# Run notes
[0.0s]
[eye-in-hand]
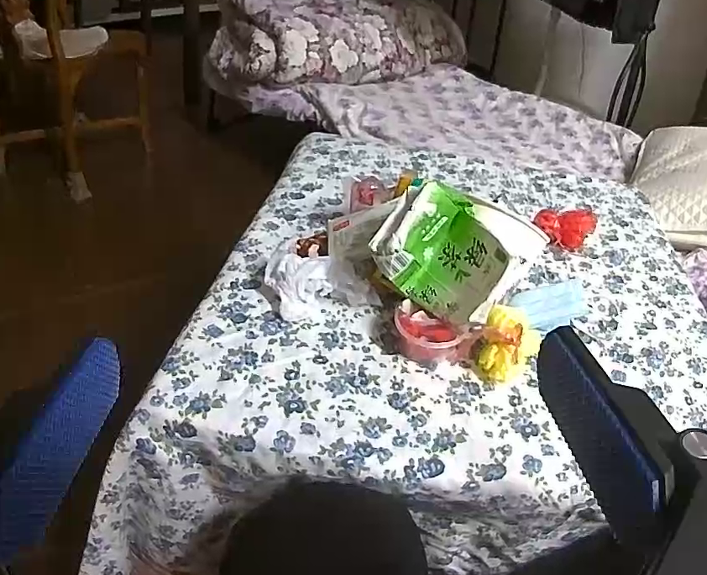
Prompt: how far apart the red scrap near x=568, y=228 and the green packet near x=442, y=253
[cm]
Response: 20.2

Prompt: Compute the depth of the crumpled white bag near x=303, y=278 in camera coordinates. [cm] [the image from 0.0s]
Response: 41.5

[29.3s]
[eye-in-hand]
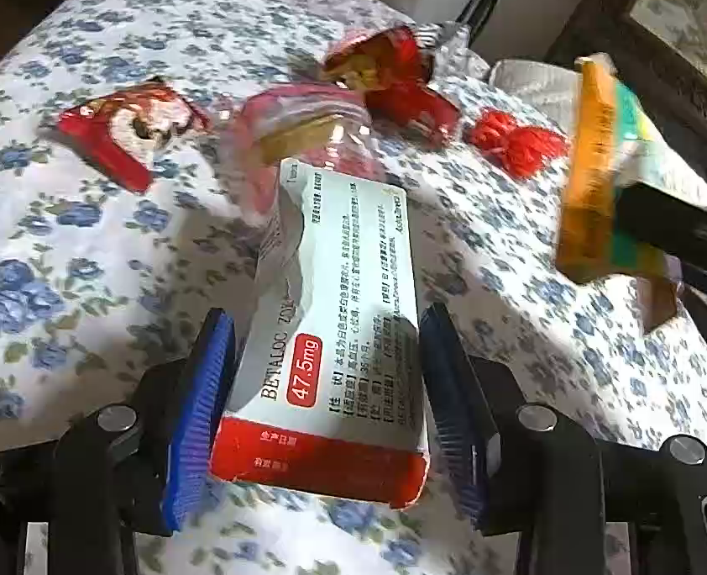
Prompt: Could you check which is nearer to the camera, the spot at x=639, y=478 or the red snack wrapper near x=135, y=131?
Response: spot at x=639, y=478

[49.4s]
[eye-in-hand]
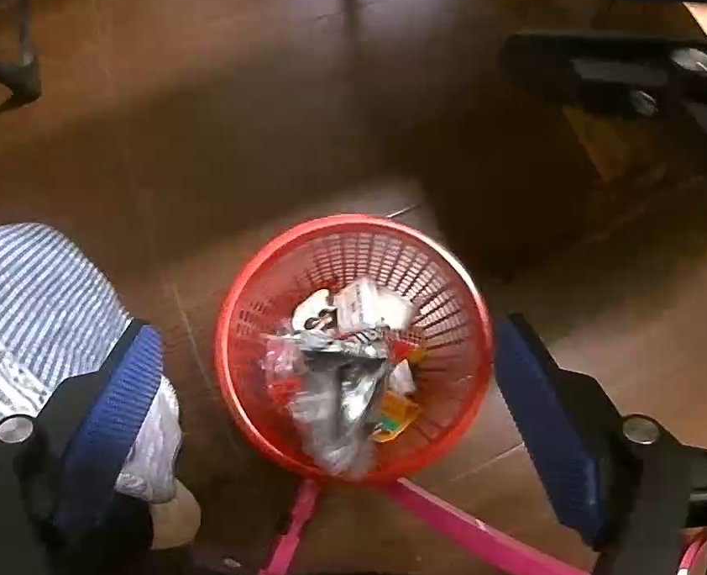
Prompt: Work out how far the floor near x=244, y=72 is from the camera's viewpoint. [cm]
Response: 62.6

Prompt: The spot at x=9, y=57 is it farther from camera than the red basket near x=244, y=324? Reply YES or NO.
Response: YES

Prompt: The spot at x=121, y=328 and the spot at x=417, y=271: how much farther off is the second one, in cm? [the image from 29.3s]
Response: 8.6

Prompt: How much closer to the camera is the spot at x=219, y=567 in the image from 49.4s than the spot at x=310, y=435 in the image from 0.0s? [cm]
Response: 14.6

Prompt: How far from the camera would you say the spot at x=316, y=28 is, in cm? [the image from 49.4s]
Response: 64.1

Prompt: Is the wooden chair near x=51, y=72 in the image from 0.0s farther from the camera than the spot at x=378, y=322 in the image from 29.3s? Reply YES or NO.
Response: YES

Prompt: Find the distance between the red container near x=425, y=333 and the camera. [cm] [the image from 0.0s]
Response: 38.0

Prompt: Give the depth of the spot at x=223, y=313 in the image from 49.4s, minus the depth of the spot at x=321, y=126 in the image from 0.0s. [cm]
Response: -89.0

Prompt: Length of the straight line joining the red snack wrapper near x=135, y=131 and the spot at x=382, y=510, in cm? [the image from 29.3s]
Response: 15.8

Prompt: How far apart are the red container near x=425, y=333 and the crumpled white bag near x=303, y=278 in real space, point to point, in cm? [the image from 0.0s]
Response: 10.7

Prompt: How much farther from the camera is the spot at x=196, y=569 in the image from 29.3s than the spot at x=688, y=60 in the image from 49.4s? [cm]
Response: 3.9

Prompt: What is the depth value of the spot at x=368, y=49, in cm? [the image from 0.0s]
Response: 143.8

